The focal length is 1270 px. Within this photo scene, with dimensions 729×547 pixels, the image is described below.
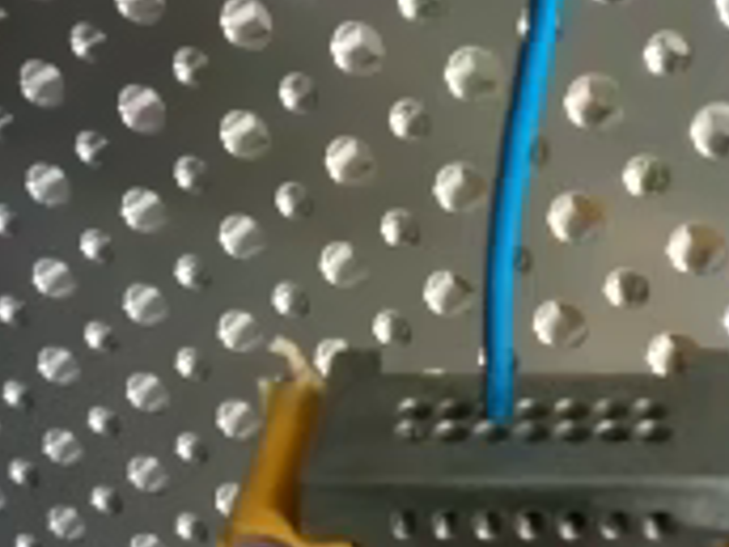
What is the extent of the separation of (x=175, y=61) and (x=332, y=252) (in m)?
0.042

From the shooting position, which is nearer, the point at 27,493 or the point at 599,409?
the point at 599,409

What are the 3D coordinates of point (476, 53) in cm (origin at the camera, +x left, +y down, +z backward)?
(-1.7, -3.4, -19.8)

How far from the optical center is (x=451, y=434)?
0.113 meters

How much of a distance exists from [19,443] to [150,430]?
3.5cm

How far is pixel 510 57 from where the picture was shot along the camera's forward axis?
0.196m

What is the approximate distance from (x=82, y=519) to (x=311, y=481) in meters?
0.186

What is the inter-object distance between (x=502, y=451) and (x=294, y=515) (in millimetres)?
19

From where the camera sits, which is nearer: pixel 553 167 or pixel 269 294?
pixel 553 167

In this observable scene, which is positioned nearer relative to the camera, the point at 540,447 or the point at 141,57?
the point at 540,447

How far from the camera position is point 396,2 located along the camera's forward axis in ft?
0.656

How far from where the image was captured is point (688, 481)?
0.344 feet

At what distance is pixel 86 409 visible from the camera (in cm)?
26.8

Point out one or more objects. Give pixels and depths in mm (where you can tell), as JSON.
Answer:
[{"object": "blue cable", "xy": [540, 40]}, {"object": "drilled metal block", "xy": [540, 472], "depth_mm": 107}]

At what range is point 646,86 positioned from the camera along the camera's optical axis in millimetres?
188

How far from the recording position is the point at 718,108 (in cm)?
18.5

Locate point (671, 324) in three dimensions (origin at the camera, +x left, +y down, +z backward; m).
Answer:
(-0.050, 0.008, -0.203)

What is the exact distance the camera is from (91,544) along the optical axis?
285 mm
